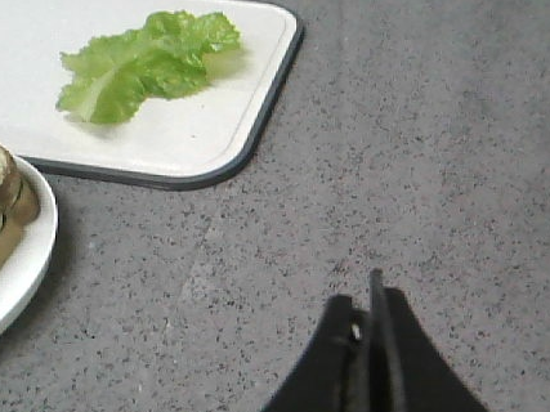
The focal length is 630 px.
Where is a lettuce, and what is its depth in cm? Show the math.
Pixel: (160, 61)
Edge pixels: (58, 100), (234, 28)
Size in the image = √((234 - 58)² + (100 - 28)²) = 190 px
True size ≈ 14.0 cm
Distance from the camera = focal length · true size / size in the image = 630 · 14.0 / 190 = 46.4 cm
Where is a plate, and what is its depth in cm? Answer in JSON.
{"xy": [5, 296], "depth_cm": 33.8}
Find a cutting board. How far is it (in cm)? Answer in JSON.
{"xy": [12, 23], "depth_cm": 53.2}
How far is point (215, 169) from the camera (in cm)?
41.2
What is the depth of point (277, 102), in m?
0.481
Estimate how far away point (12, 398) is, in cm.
30.3
